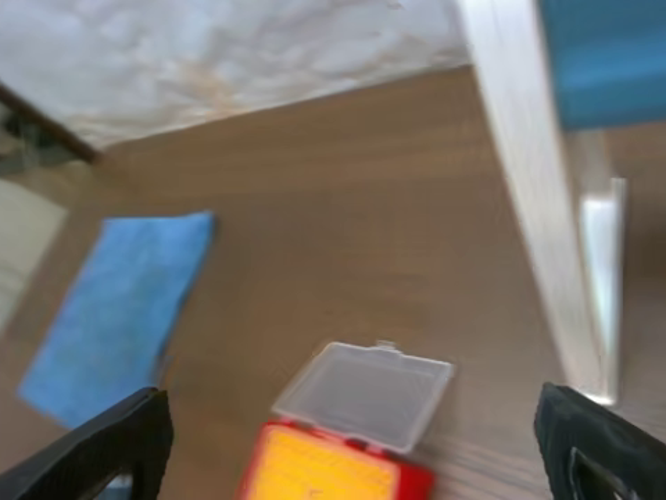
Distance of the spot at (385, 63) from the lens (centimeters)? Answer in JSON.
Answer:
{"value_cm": 53.6}
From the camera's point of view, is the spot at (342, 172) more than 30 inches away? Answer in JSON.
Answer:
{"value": false}
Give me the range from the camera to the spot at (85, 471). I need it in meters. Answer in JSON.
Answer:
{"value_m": 0.071}
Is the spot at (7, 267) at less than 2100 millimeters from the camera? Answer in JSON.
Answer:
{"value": true}
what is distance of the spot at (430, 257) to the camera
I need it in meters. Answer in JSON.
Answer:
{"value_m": 0.413}
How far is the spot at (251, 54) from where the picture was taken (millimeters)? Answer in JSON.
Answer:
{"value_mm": 598}
